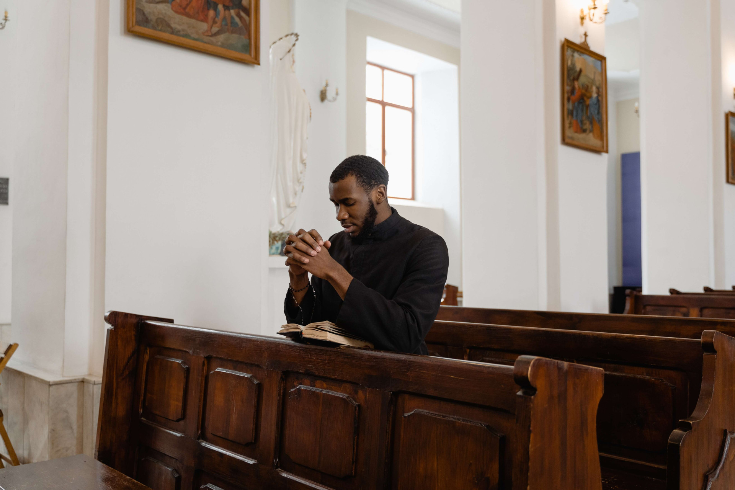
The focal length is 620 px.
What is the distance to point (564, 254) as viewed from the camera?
4973 mm

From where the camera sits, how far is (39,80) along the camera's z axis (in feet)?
10.8

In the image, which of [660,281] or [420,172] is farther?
[420,172]

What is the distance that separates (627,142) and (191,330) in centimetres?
1323

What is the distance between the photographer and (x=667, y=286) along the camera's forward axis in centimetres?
760

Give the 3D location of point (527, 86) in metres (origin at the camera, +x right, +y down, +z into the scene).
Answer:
(1.27, -1.25, 4.94)

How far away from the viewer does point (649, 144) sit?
307 inches

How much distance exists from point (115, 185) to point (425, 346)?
1.68 meters

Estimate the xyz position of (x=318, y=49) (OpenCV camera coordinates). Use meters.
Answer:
(-0.69, -2.75, 8.78)

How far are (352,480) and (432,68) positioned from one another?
10405 mm

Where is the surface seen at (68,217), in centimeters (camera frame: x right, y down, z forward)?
(-142, -13, 295)

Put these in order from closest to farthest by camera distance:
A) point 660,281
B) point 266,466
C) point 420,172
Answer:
point 266,466, point 660,281, point 420,172

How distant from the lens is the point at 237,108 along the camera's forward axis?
3.42 metres

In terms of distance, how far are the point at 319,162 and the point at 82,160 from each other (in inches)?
232

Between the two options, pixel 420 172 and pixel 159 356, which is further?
pixel 420 172

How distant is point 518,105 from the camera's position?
4.98 m

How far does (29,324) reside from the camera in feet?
11.0

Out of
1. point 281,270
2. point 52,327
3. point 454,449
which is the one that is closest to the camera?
point 454,449

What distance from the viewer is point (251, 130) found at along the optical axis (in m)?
3.47

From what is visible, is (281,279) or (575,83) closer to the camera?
(575,83)

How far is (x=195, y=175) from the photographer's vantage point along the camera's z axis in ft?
10.6

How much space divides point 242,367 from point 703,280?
22.7 feet

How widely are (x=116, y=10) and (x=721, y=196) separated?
7244mm
